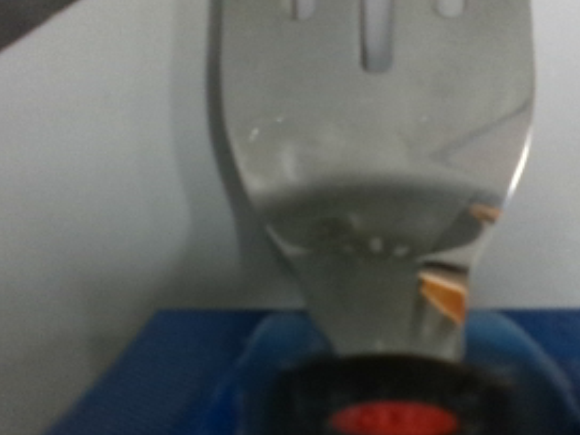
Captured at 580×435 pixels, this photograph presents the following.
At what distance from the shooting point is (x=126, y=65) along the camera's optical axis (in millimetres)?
99

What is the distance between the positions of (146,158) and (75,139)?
0.01 meters

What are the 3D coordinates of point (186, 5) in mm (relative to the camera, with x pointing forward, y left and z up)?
(102, 16, 33)

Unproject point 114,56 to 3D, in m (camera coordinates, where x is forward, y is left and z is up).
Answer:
(0.099, 0.026, 0.024)

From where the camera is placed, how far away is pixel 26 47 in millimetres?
100

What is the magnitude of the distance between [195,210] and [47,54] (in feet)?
0.10

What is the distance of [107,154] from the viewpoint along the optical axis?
0.10 m

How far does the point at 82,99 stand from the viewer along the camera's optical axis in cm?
9.8

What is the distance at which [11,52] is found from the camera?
0.10 meters

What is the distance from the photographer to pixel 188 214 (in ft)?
0.32

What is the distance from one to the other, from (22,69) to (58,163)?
0.01 meters

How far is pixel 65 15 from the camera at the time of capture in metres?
0.10

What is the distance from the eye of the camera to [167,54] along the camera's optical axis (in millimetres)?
101

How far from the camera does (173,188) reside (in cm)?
9.9

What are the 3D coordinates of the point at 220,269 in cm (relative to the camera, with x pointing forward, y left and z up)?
(9.7, 1.0, -0.8)
